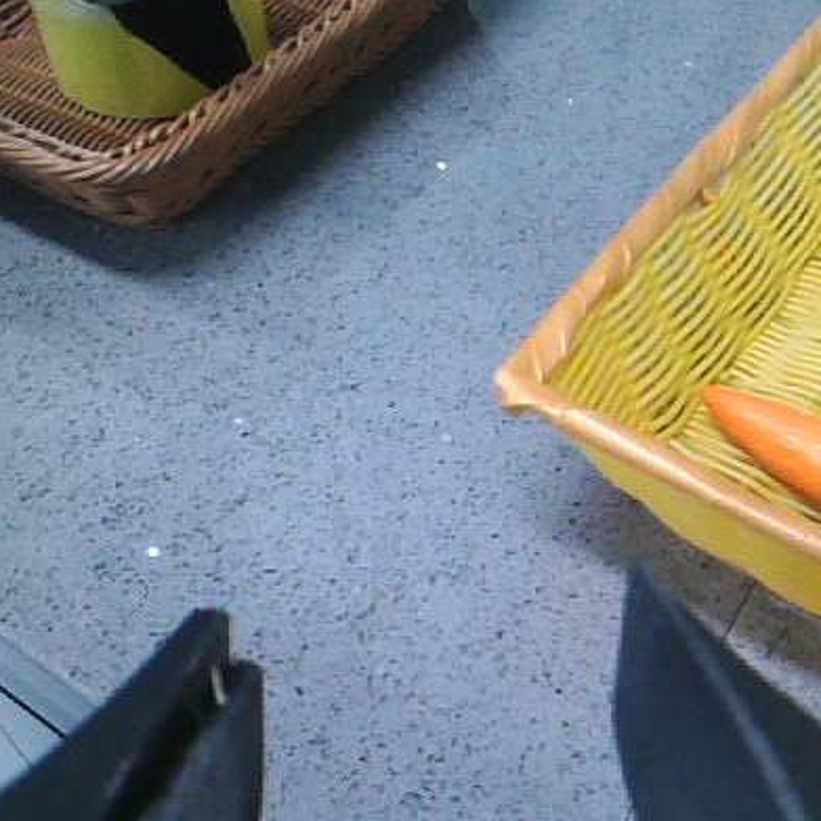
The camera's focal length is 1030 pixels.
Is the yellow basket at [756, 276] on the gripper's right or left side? Right for the yellow basket at [756, 276].
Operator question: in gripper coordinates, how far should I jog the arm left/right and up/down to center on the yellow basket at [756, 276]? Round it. Go 13 centimetres to the right and 3 centimetres down.
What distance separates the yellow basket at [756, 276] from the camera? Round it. 41 centimetres or so.
